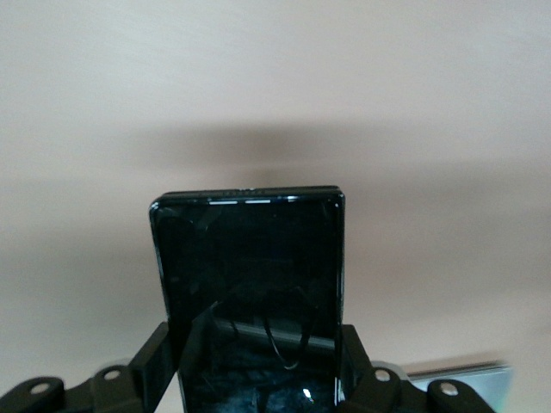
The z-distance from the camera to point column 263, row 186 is 28.2 cm.
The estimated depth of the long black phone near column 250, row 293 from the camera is 14.0 cm.
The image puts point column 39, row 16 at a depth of 21.7 cm.
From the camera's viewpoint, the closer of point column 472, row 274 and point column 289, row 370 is point column 289, row 370.
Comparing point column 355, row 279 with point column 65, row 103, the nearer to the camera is point column 65, row 103.
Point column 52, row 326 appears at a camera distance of 30.0 cm.
